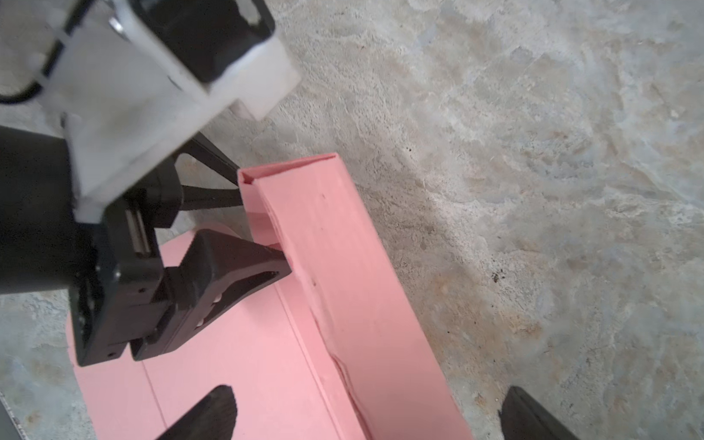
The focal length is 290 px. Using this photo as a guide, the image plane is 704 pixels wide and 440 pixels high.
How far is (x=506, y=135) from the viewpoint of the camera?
239 millimetres

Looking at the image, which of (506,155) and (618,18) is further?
(618,18)

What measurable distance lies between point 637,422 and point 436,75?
292 millimetres

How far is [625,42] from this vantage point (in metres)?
0.26

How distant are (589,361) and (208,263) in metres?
0.27

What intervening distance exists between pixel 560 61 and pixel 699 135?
0.433 feet

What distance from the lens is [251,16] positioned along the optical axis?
88 millimetres

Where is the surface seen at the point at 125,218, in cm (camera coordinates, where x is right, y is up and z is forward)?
(-7.8, 0.0, 10.3)

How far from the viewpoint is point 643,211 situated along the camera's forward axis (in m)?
0.23

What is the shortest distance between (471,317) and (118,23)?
0.23 meters

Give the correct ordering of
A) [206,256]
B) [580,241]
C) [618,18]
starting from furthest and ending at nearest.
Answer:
[618,18]
[580,241]
[206,256]

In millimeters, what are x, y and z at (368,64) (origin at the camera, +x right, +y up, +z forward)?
(13, 119, 248)

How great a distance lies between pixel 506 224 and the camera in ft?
0.74

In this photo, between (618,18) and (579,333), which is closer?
(579,333)

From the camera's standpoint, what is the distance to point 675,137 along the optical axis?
24.3 cm

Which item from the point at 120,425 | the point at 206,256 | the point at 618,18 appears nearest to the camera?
the point at 206,256

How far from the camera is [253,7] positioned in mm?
87

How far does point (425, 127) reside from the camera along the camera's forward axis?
0.24 m

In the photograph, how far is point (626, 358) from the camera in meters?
0.21

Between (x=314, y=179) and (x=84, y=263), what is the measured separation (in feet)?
0.29

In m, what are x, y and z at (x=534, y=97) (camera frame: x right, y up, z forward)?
(0.154, 0.096, 0.246)

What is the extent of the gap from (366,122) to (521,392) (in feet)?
0.66

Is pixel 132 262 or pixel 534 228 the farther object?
pixel 534 228
